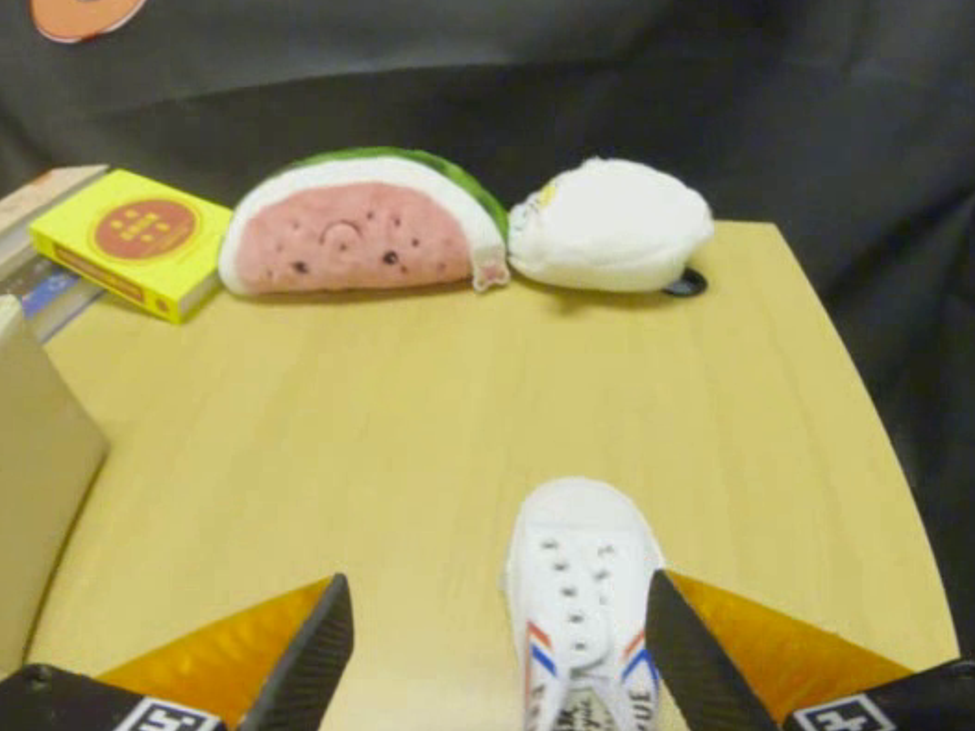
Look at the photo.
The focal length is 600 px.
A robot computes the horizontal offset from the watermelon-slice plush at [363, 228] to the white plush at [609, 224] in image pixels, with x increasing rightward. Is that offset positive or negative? positive
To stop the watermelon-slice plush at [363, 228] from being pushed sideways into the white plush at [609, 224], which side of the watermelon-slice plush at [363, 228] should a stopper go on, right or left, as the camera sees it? right
